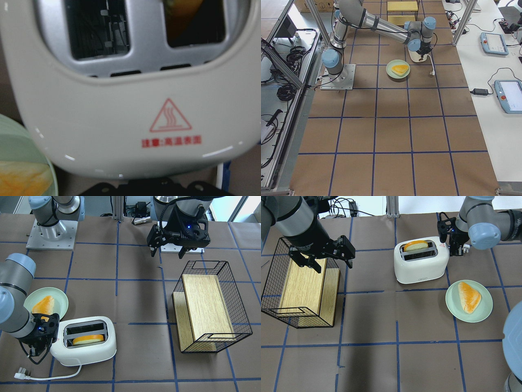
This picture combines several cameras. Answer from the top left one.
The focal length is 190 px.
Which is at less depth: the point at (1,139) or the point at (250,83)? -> point at (250,83)
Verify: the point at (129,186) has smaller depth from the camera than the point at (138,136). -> no
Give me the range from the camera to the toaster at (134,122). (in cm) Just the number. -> 8.0
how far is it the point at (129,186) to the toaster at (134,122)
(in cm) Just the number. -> 5.1
